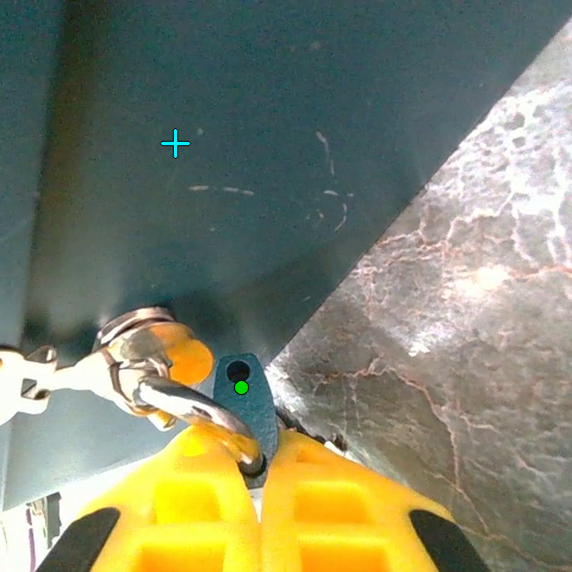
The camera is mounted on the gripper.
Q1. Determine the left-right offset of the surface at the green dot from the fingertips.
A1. 0.2 in to the left

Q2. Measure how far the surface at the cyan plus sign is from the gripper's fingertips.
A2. around 2.6 in

